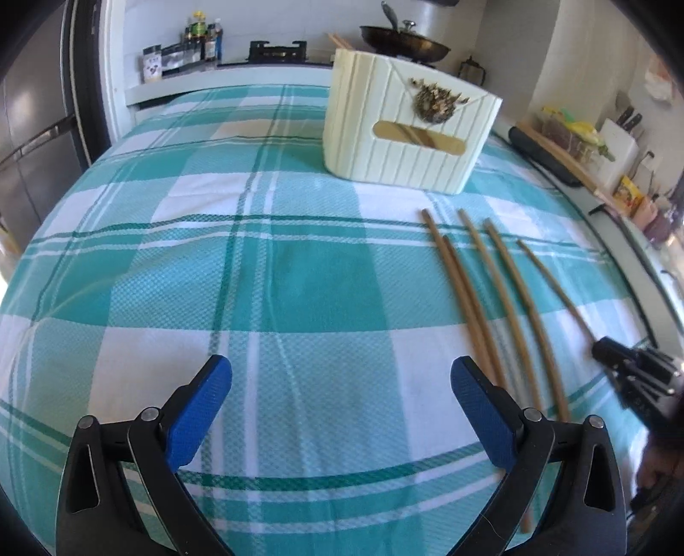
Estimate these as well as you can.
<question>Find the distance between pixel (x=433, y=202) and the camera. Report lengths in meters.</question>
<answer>0.243 m</answer>
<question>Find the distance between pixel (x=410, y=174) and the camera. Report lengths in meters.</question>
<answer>0.239 m</answer>
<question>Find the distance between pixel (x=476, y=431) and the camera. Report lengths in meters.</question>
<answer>0.077 m</answer>
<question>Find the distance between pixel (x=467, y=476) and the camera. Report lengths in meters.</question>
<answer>0.098 m</answer>
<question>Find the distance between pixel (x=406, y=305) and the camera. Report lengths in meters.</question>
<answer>0.161 m</answer>
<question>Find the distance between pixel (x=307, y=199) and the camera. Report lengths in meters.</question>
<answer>0.213 m</answer>
